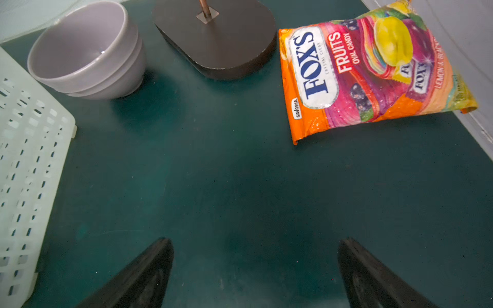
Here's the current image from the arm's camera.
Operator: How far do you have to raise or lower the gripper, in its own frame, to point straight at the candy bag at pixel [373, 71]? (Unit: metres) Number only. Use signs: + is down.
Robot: -0.077
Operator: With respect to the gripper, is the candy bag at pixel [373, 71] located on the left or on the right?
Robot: right
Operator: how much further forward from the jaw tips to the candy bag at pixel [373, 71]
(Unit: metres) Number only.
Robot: 0.115
